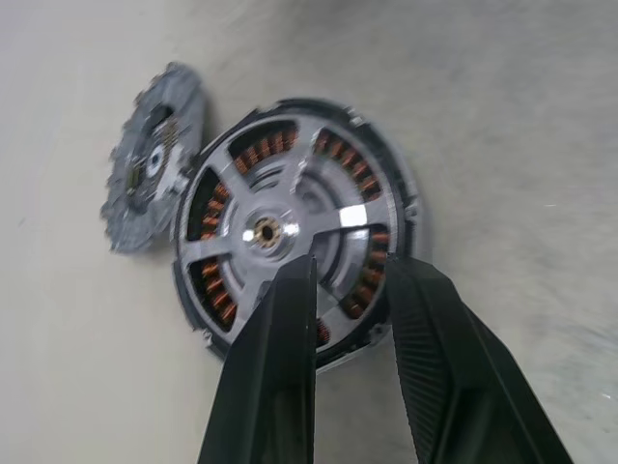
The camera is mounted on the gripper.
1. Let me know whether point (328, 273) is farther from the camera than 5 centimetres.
yes
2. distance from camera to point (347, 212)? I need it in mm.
~114 millimetres
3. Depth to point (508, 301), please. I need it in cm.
~11.0 centimetres
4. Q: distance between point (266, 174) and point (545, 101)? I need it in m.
~0.089 metres
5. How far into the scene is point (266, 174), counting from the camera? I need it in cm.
~13.0 centimetres
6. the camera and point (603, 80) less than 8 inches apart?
yes
